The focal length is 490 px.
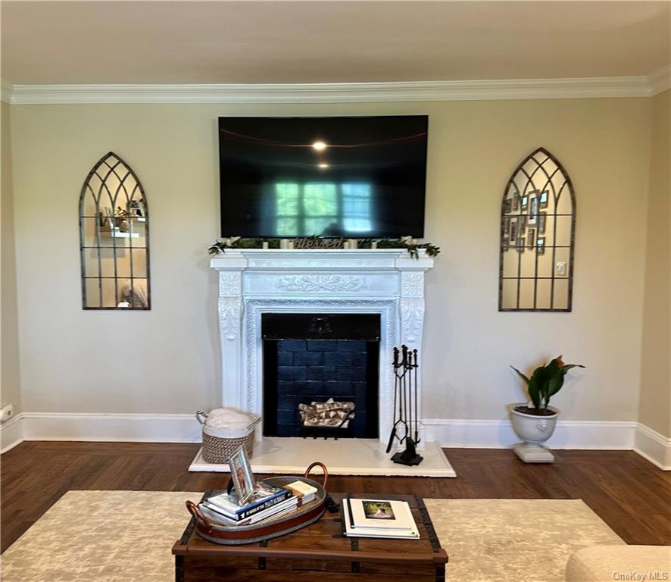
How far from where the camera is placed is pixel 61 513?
270 cm

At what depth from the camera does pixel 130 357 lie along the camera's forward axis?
3744 millimetres

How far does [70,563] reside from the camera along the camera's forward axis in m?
2.27

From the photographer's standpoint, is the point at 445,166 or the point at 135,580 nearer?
the point at 135,580

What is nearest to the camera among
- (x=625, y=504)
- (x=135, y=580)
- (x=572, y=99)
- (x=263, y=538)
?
(x=263, y=538)

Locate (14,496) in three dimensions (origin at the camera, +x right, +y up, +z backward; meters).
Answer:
(-1.90, -1.22, -2.89)

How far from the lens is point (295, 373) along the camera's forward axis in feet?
12.1

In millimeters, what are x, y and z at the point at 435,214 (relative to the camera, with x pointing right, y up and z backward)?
(738, 565, -3598)

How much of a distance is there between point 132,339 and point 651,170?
400 cm

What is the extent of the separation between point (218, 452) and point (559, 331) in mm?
2579

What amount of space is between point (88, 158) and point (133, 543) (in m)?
2.68

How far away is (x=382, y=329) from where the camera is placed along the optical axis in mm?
3543

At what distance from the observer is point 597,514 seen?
9.02ft

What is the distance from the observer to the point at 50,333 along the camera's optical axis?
12.3ft

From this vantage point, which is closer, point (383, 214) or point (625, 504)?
point (625, 504)

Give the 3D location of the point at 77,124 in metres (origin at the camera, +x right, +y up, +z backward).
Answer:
(-1.91, 1.23, -3.62)

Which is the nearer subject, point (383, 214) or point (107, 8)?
point (107, 8)

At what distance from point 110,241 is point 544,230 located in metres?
3.24

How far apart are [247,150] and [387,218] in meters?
1.12

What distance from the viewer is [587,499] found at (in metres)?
2.92

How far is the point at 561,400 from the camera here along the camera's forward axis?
3.66 metres

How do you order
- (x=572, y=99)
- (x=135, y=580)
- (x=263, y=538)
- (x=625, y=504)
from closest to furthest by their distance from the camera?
(x=263, y=538) → (x=135, y=580) → (x=625, y=504) → (x=572, y=99)

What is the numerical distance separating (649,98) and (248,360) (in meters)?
3.42
